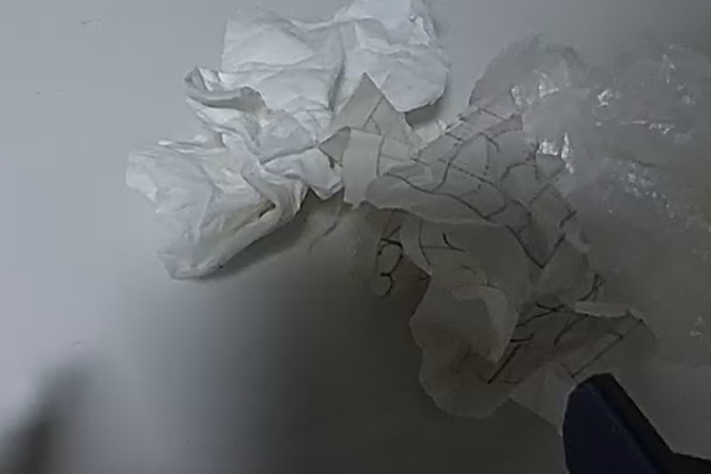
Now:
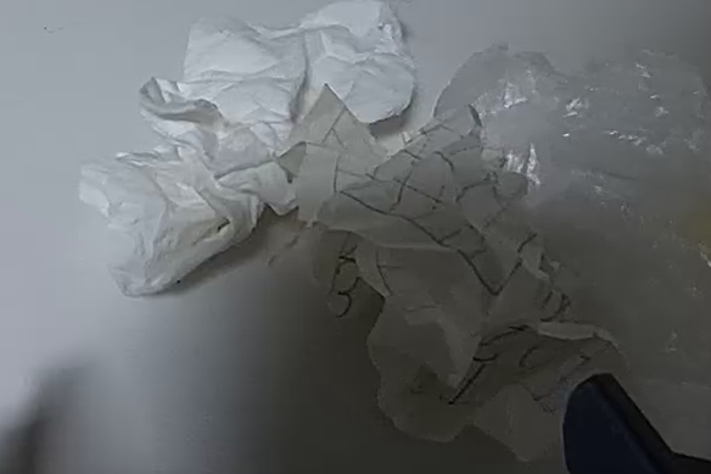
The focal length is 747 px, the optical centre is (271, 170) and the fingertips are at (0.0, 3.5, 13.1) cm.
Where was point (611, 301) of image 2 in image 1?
[641, 283]
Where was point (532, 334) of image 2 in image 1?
[568, 313]
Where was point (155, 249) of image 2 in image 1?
[202, 233]
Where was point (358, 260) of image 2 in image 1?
[402, 241]
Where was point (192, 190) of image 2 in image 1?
[238, 176]
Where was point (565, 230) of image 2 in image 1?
[598, 214]
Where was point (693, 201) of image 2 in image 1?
out of view
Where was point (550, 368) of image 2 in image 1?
[585, 347]
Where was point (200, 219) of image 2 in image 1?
[245, 204]
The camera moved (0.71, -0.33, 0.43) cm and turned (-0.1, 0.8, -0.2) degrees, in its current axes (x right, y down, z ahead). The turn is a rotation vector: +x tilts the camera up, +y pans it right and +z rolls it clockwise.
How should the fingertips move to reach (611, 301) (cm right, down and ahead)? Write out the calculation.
Match in image 1: (641, 283)
Lens distortion: noticeable, but triangulation still works here
Without the rotation = (641, 283) rotated by (0.1, -0.8, 0.2) degrees = (628, 282)
Parallax in y = 282 − 301 = -19 px
Pixels from centre = 282 − 170 = 112 px
Depth = (focal length × move down − pixels from centre × move ahead) / parallax = (747 × (-0.33) − 112 × 0.43) / (-19) = (-246.51 − 48.16) / (-19) = -294.67 / (-19) = 15.5 cm
Right of the camera ≈ 7.7 cm
Down from the camera ≈ 3.0 cm
Offset = (right, down, depth) − fingertips = (7.7, 3.0, 15.5) − (0.0, 3.5, 13.1) = (7.7, -0.5, 2.4) cm
Would closing now pinch that exact spot? no
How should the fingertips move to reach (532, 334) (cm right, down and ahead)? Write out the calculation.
Match in image 1: (568, 313)
Lens distortion: too large to triangulate
Depth by eye ≈ 13.8 cm
Right of the camera ≈ 5.1 cm
Down from the camera ≈ 3.2 cm
Offset = (right, down, depth) − fingertips = (5.1, 3.2, 13.8) − (0.0, 3.5, 13.1) = (5.1, -0.3, 0.7) cm
Would closing now pinch that exact spot? no
